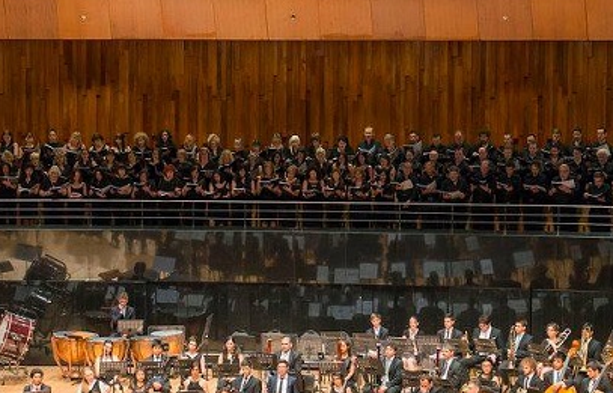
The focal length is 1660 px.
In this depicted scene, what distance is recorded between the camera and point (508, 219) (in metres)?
19.9

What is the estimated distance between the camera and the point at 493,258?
19.9 meters

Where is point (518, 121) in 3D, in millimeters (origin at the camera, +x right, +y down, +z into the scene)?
(2863, -1014, 22397)

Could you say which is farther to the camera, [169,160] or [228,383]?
[169,160]

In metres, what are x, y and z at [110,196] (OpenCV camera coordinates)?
(-2.36, 0.00, 19.93)

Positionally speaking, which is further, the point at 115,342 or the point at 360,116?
the point at 360,116

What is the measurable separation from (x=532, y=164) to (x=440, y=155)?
1.10m

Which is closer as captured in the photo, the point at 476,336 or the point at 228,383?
the point at 228,383

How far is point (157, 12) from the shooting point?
21317 millimetres

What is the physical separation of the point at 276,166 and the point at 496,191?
2.64 meters

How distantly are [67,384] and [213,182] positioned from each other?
9.75 feet

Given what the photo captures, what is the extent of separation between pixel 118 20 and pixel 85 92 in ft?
5.65

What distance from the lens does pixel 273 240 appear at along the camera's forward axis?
799 inches

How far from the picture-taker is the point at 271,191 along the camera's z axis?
65.1 ft

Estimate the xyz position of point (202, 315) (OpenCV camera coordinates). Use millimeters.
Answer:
(-1312, 1502, 20858)

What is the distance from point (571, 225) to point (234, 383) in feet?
18.4

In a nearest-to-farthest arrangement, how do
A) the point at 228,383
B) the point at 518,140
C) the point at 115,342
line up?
the point at 228,383 < the point at 115,342 < the point at 518,140

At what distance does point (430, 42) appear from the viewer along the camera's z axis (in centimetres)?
2244

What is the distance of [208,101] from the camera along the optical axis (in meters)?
22.7

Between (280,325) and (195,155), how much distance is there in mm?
2477

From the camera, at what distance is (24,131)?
895 inches

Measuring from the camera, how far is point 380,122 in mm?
22603

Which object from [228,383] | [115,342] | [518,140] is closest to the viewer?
[228,383]
